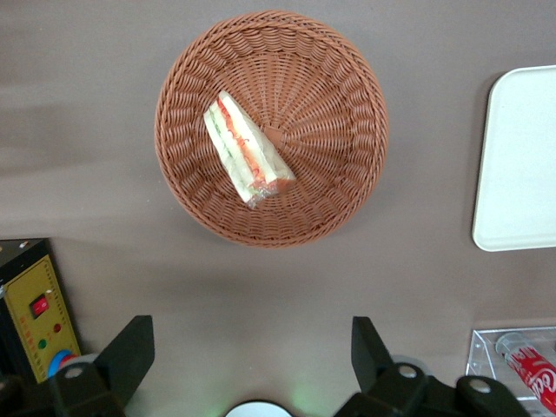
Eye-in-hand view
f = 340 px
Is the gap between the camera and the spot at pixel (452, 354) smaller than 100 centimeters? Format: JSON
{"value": true}
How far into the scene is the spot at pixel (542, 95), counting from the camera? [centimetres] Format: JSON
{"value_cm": 45.3}
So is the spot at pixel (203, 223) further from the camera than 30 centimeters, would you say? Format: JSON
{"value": true}
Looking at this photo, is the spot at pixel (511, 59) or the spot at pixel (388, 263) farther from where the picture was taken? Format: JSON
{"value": "spot at pixel (388, 263)"}
